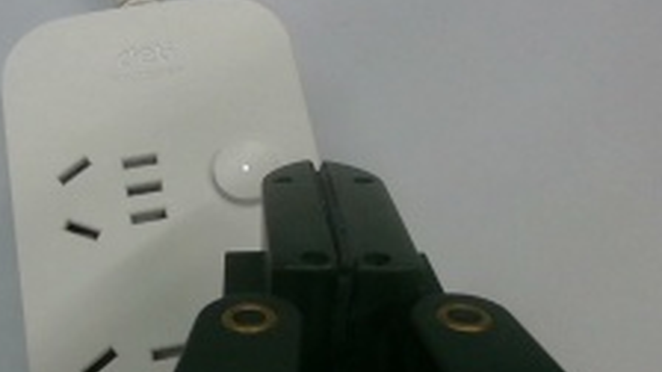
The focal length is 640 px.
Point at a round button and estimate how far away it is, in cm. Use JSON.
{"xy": [246, 160], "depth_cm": 14.5}
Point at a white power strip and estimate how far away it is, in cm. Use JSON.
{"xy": [155, 107], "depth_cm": 14.8}
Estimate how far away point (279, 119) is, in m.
0.149
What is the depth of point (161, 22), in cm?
15.4
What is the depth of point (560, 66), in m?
0.190
